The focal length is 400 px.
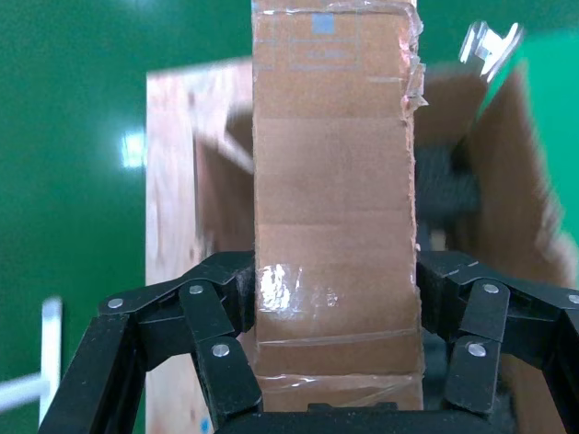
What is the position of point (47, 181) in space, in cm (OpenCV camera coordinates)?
(-37.1, -5.4, 62.5)

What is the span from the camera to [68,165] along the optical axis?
0.619 metres

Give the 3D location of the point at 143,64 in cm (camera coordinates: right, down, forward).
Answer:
(-21.7, -22.6, 60.3)

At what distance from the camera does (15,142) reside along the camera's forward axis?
63.9cm

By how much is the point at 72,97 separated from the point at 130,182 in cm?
16.8

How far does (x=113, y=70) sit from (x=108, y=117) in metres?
0.072

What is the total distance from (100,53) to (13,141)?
0.643 ft

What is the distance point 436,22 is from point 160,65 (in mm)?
394

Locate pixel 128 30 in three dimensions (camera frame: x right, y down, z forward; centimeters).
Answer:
(-24.2, -28.0, 61.2)

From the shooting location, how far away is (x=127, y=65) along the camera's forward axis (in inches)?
23.96

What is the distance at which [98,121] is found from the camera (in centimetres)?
61.3

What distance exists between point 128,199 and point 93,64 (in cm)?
21.7

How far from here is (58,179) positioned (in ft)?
2.038

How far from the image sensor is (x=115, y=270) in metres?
0.595

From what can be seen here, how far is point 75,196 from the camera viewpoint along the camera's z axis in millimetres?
614

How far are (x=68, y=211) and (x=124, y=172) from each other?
0.358 feet

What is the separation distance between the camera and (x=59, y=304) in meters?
0.612

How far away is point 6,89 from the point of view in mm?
647
